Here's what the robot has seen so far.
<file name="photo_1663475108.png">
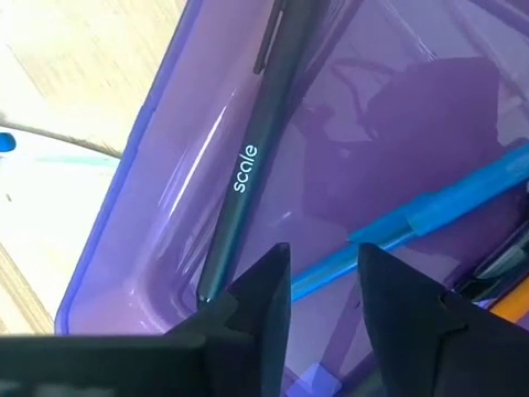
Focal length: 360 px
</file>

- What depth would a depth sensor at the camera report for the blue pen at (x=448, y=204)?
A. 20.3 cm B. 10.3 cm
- B.
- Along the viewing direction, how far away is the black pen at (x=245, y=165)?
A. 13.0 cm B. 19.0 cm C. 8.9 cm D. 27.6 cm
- A.
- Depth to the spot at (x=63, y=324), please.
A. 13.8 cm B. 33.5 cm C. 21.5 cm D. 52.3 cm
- C.
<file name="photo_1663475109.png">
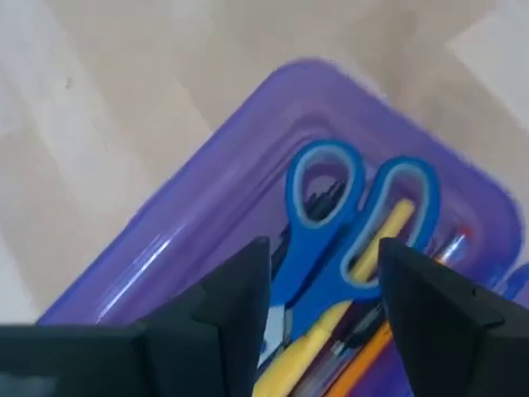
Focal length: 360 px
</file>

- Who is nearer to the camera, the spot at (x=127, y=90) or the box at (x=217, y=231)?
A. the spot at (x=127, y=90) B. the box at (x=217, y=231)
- B.
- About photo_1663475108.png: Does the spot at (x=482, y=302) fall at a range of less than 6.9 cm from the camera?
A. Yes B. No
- B.
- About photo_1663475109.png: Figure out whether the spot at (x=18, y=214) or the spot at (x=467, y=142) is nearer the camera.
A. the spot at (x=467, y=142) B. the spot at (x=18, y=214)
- A.
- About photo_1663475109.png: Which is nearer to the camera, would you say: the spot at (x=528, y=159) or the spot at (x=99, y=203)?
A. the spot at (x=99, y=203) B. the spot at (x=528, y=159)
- B.
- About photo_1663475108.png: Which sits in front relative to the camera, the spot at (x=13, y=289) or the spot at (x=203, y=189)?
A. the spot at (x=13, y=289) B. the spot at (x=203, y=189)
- B.
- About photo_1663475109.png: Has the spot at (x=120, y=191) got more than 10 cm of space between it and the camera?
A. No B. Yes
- B.
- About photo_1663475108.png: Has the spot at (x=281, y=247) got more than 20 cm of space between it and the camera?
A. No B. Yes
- A.
